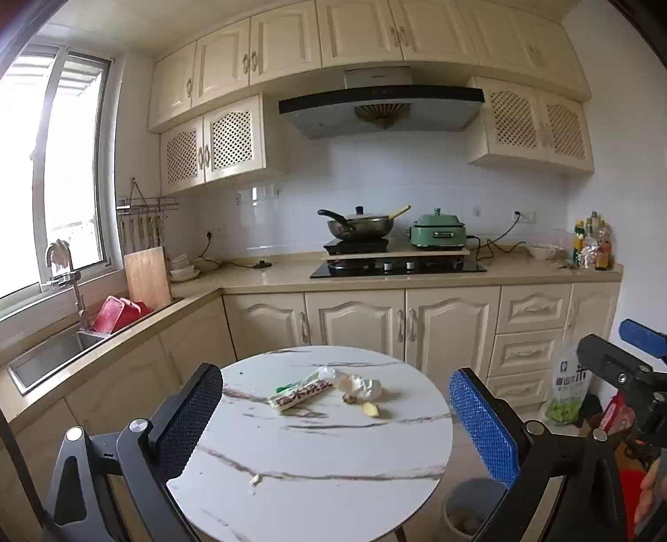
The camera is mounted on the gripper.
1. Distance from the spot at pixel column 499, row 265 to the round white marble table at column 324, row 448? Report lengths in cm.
135
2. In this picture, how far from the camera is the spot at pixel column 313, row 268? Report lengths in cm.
156
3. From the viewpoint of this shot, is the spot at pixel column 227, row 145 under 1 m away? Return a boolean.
false
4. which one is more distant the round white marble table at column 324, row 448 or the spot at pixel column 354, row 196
spot at pixel column 354, row 196
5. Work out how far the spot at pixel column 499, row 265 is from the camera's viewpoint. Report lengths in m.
1.29
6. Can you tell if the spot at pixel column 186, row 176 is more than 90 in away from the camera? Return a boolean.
false
